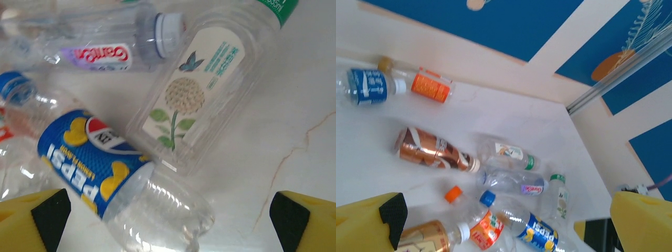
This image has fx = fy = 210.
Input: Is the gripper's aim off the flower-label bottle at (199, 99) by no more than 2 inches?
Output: yes
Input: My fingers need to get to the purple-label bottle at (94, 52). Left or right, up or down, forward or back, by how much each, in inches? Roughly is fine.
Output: 2 to the left, 2 up, 4 forward
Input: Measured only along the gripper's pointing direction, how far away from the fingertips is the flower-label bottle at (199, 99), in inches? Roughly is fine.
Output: 2
